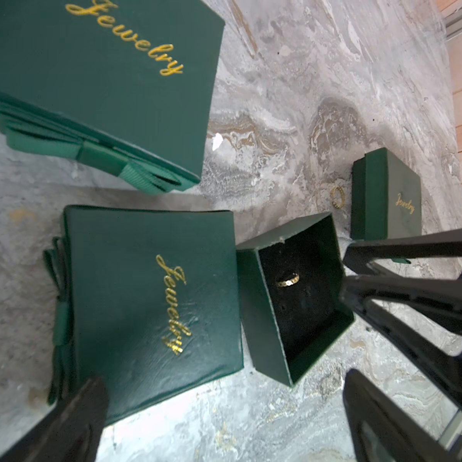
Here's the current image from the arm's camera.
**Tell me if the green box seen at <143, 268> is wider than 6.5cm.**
Yes

